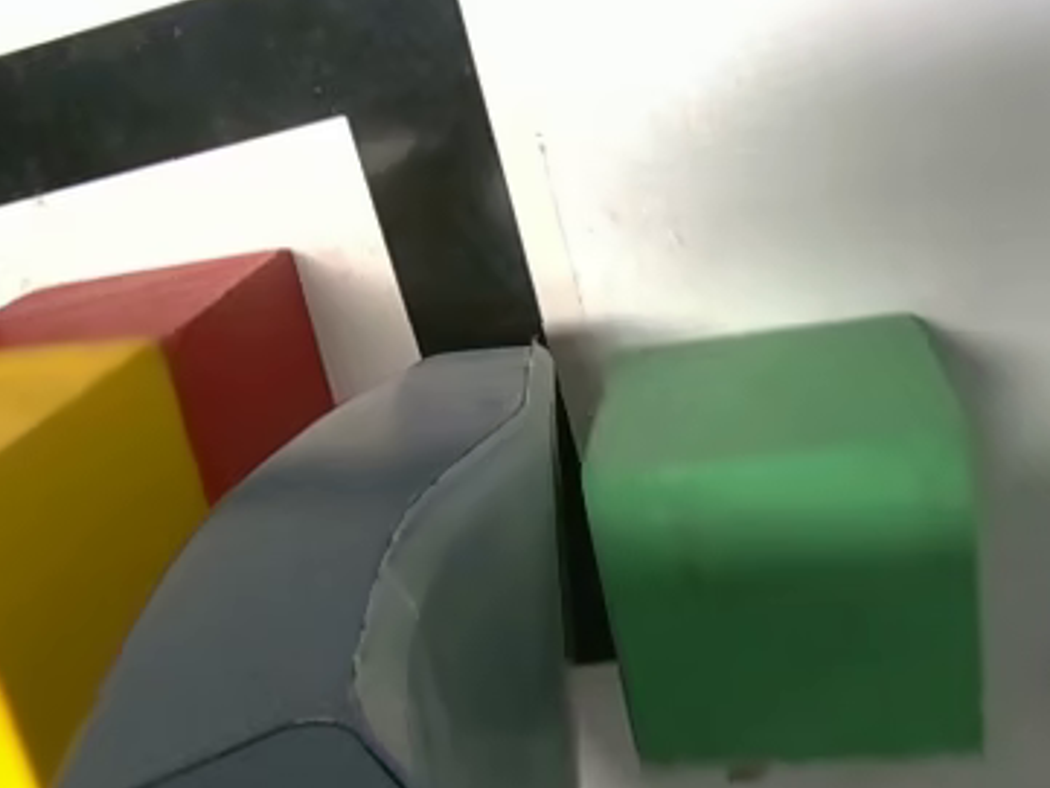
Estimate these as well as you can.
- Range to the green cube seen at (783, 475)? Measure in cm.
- Roughly 12 cm.
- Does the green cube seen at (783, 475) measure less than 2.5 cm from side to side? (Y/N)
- N.
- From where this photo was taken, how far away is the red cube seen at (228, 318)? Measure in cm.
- Roughly 14 cm.
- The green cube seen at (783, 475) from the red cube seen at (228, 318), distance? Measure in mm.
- Roughly 68 mm.
